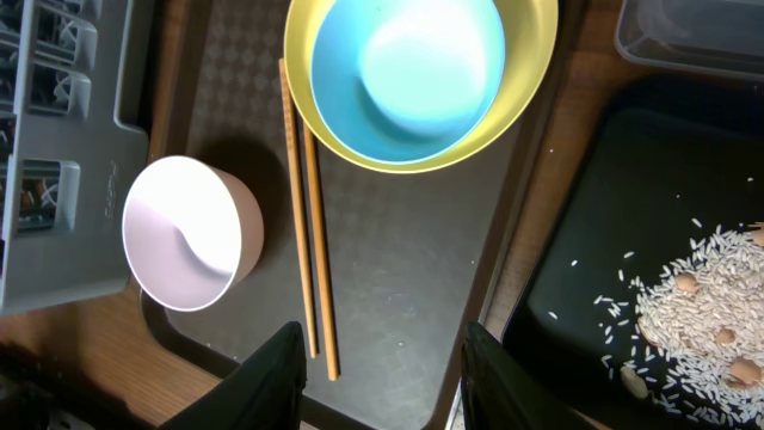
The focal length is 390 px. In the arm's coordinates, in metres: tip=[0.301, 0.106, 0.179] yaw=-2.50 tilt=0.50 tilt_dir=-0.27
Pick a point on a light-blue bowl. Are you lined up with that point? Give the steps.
Light-blue bowl: at (407, 66)
Going straight down, the gripper lands at: (465, 253)
Offset right in the picture ≈ -0.040 m
Offset up in the picture ≈ 0.131 m
Picture right, in the arm's axes = (cos(yaw), sin(yaw)) = (cos(-2.50), sin(-2.50)) = (-0.801, -0.598)
Picture up, in the arm's axes = (-sin(yaw), cos(yaw)) = (0.598, -0.801)
Move = offset right × picture right + offset up × picture up = -0.040 × (-0.801, -0.598) + 0.131 × (0.598, -0.801) = (0.110, -0.081) m
Target = tip + move = (0.301, 0.106) + (0.110, -0.081) = (0.411, 0.025) m
Length of the move = √(0.110² + (-0.081)²) = 0.137 m
Lined up (within 0.02 m)? 0.137 ≥ 0.02, so no
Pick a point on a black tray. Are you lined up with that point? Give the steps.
Black tray: at (670, 166)
Going straight down, the gripper lands at: (465, 253)
Offset right in the picture ≈ 0.119 m
Offset up in the picture ≈ 0.058 m
Picture right, in the arm's axes = (cos(yaw), sin(yaw)) = (cos(-2.50), sin(-2.50)) = (-0.801, -0.598)
Picture up, in the arm's axes = (-sin(yaw), cos(yaw)) = (0.598, -0.801)
Move = offset right × picture right + offset up × picture up = 0.119 × (-0.801, -0.598) + 0.058 × (0.598, -0.801) = (-0.061, -0.118) m
Target = tip + move = (0.301, 0.106) + (-0.061, -0.118) = (0.240, -0.012) m
Length of the move = √((-0.061)² + (-0.118)²) = 0.133 m
Lined up (within 0.02 m)? 0.133 ≥ 0.02, so no
